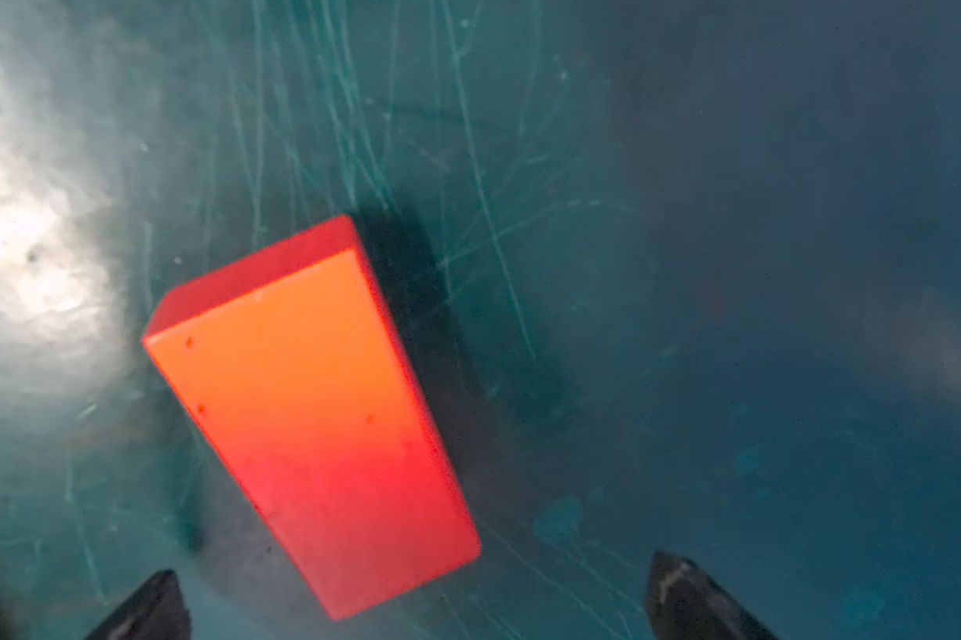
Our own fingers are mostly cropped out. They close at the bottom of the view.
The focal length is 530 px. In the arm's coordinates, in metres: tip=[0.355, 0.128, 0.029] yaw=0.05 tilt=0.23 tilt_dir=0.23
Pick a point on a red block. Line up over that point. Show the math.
Red block: at (274, 347)
Spot straight below the gripper: (410, 541)
Offset right in the picture ≈ -0.023 m
Offset up in the picture ≈ 0.052 m
Picture right, in the arm's axes = (cos(yaw), sin(yaw)) = (cos(0.05), sin(0.05)) = (0.999, 0.050)
Picture up, in the arm's axes = (-sin(yaw), cos(yaw)) = (-0.050, 0.999)
Move = offset right · picture right + offset up · picture up = -0.023 · (0.999, 0.050) + 0.052 · (-0.050, 0.999) = (-0.026, 0.051) m
Target = tip + move = (0.355, 0.128) + (-0.026, 0.051) = (0.329, 0.179) m
Distance to move = √((-0.026)² + 0.051²) = 0.057 m
Lined up already (within 0.02 m)? 0.057 ≥ 0.02, so no
